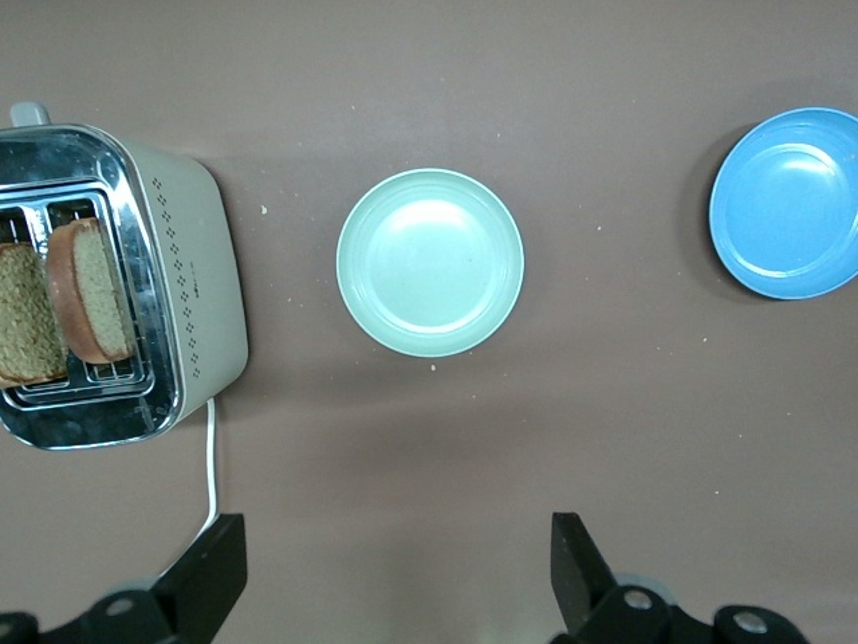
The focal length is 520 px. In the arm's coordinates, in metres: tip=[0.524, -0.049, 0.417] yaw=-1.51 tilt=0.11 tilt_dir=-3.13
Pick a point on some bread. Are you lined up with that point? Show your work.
Bread: pixel (94, 318)
Going straight down, the gripper lands at: (425, 308)
Offset right in the image ≈ -0.227 m
Offset up in the image ≈ 0.033 m
Image right, in the arm's axes = (cos(yaw), sin(yaw)) = (cos(-1.51), sin(-1.51)) = (0.061, -0.998)
Image up, in the arm's axes = (-sin(yaw), cos(yaw)) = (0.998, 0.061)
Move = offset right × image right + offset up × image up = -0.227 × (0.061, -0.998) + 0.033 × (0.998, 0.061) = (0.019, 0.229) m
Goal = tip + move = (0.524, -0.049) + (0.019, 0.229) = (0.543, 0.180) m
Distance to move = √(0.019² + 0.229²) = 0.230 m
Lined up (within 0.02 m)? 0.230 ≥ 0.02, so no
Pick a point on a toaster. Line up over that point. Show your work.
Toaster: pixel (156, 204)
Going straight down, the gripper lands at: (425, 308)
Offset right in the image ≈ -0.207 m
Offset up in the image ≈ 0.112 m
Image right, in the arm's axes = (cos(yaw), sin(yaw)) = (cos(-1.51), sin(-1.51)) = (0.061, -0.998)
Image up, in the arm's axes = (-sin(yaw), cos(yaw)) = (0.998, 0.061)
Move = offset right × image right + offset up × image up = -0.207 × (0.061, -0.998) + 0.112 × (0.998, 0.061) = (0.099, 0.213) m
Goal = tip + move = (0.524, -0.049) + (0.099, 0.213) = (0.623, 0.164) m
Distance to move = √(0.099² + 0.213²) = 0.235 m
Lined up to begin with (within 0.02 m)? 0.235 ≥ 0.02, so no
